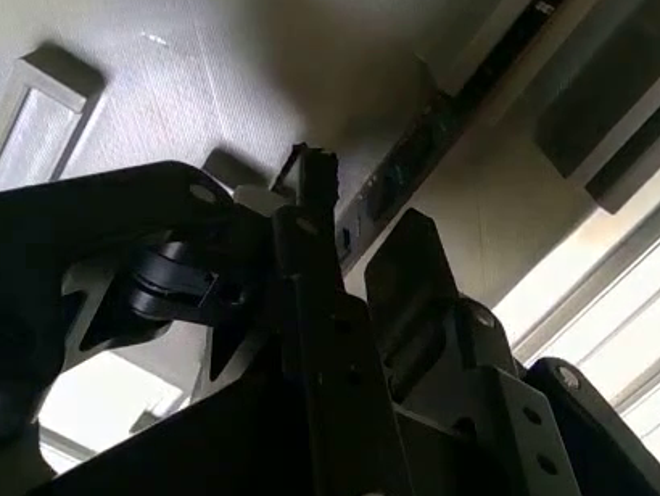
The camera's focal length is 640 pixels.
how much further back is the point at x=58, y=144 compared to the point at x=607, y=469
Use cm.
6.0
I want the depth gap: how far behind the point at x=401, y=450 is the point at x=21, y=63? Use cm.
7.0
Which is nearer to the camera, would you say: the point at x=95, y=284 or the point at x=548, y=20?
point at x=95, y=284
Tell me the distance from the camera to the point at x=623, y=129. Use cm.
13.3
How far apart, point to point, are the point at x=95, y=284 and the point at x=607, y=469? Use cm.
7.9
